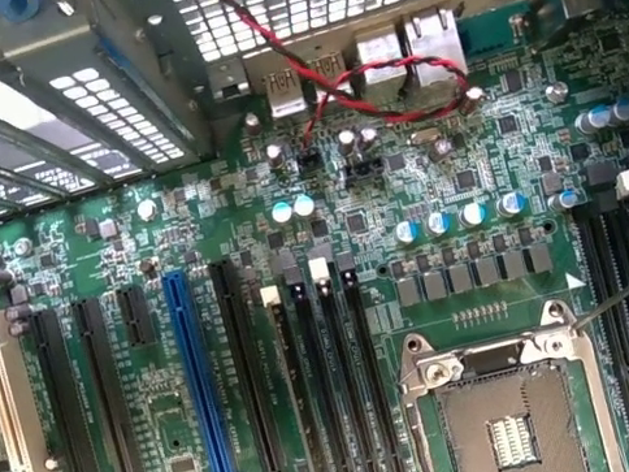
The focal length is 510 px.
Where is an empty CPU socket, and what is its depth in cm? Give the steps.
Pixel: (504, 429)
Edge pixels: (454, 456), (572, 430)
Size in the image = √((572 - 454)² + (456 - 430)²) = 121 px
Actual size ≈ 4.7 cm
Distance from the camera = focal length × actual size / size in the image = 510 × 4.7 / 121 = 19.8 cm
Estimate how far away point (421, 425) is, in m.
0.209
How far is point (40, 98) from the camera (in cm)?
12.9
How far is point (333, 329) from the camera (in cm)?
20.7
